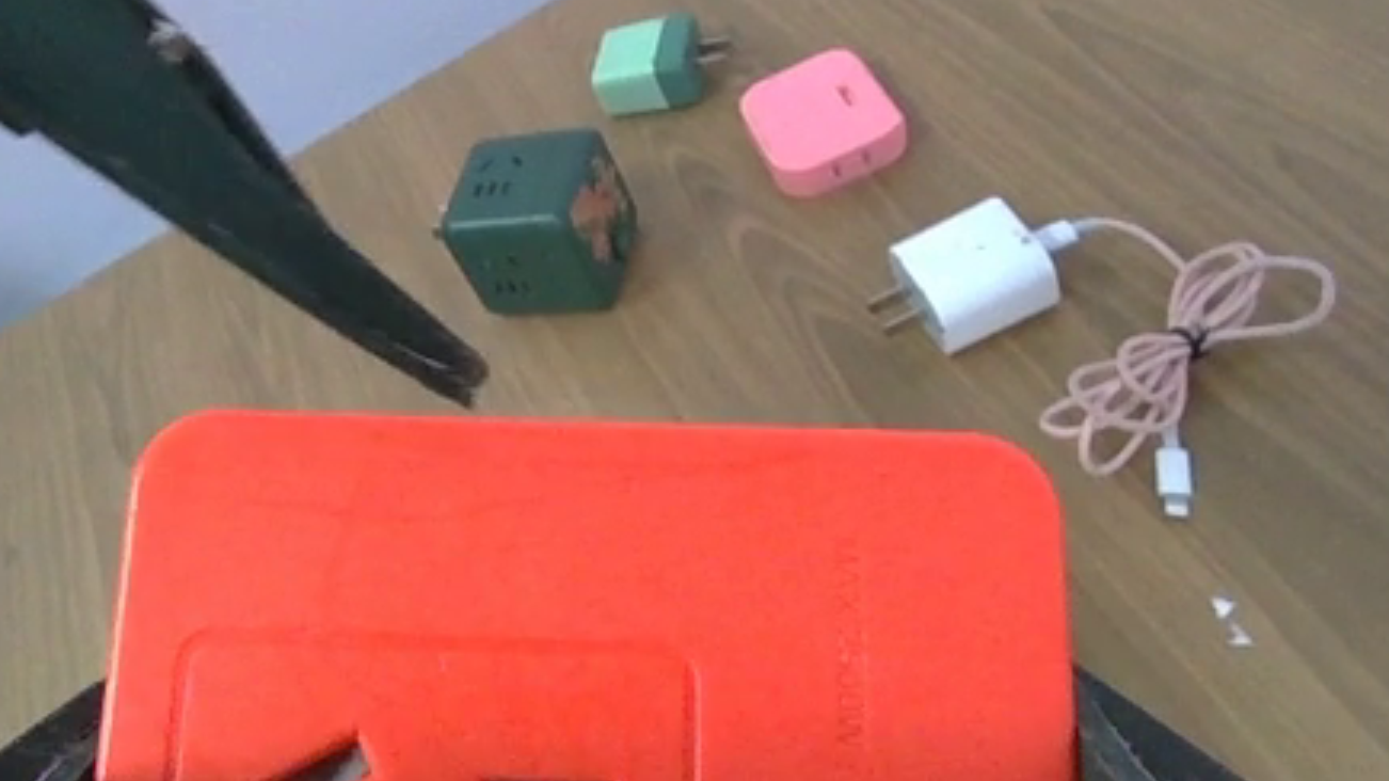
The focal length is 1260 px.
Q: Printed on a clear overhead transparency and flipped over, which side of the red cube at pixel (584, 718) would the pink plug at pixel (827, 123) show up on, right or left?
A: left
Q: Split the photo with one vertical cut so the pink plug at pixel (827, 123) and the red cube at pixel (584, 718) land in different parts: is the pink plug at pixel (827, 123) in the left or right part?
A: right
Q: Treated as a south-up map, would the red cube at pixel (584, 718) lie to the north of the dark green cube at pixel (542, 216)?
A: yes
Q: Which would a tape measure from the camera show a bigger reading for, the red cube at pixel (584, 718) or the pink plug at pixel (827, 123)?
A: the pink plug
Q: Suppose the white charger at pixel (974, 273) and the small green plug at pixel (654, 62) trade spots. Would the white charger at pixel (974, 273) then be the one farther right in the image?
A: no
